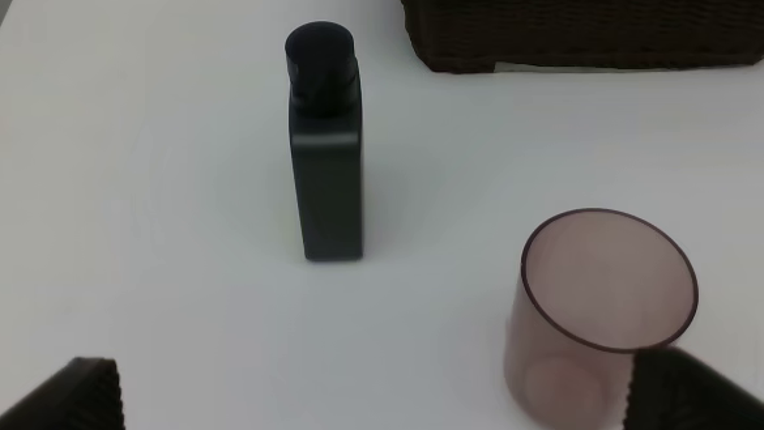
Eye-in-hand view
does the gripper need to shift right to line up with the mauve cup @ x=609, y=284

Yes.

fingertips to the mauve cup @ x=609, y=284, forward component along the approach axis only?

8.0 in.

